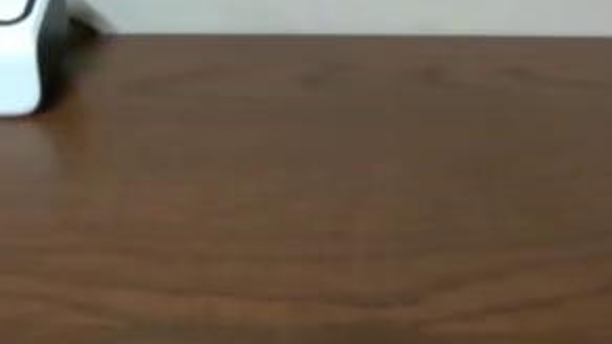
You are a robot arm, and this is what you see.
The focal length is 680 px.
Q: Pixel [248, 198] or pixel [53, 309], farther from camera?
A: Pixel [248, 198]
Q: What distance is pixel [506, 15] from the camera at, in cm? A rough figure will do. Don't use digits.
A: Sixty-one centimetres
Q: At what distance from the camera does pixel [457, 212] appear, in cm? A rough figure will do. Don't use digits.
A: Forty centimetres
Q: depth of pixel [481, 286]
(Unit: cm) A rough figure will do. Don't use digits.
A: Thirty-five centimetres
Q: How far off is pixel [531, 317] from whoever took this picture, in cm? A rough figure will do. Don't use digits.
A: Thirty-three centimetres
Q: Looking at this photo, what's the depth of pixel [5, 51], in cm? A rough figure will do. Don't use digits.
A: Forty-five centimetres
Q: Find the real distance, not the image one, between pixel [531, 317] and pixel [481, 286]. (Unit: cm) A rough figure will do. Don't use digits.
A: Three centimetres
